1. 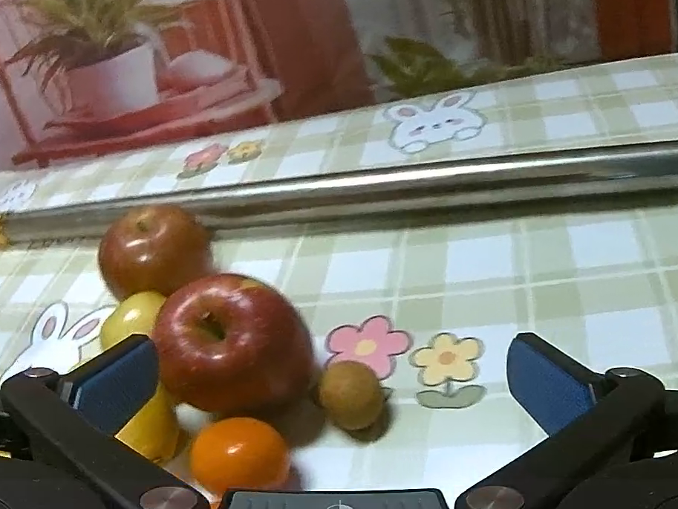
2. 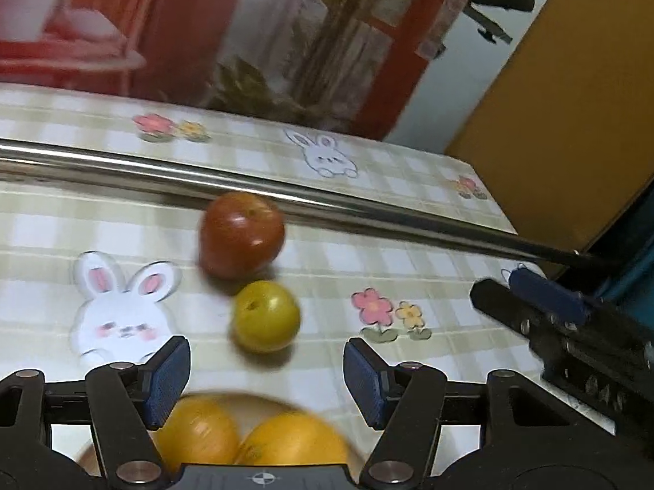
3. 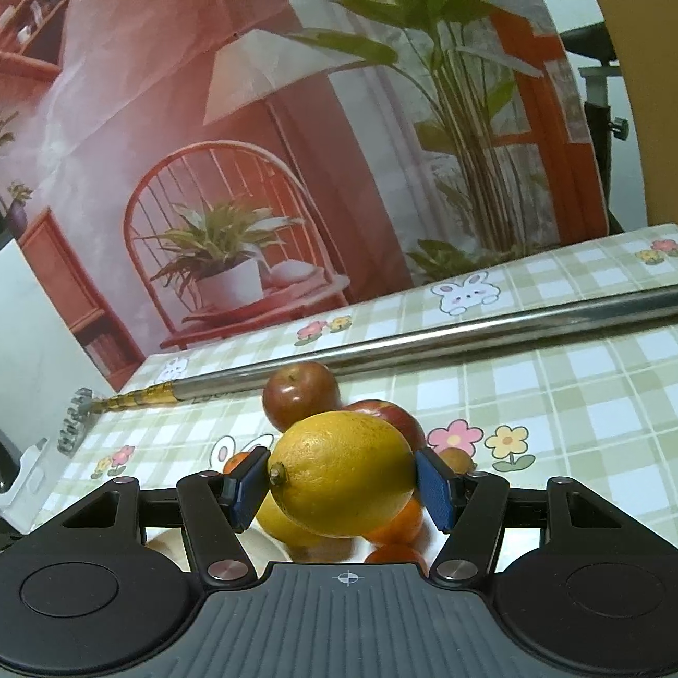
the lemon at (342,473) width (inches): 2.0
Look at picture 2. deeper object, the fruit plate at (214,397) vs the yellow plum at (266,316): yellow plum
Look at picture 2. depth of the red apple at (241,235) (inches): 11.5
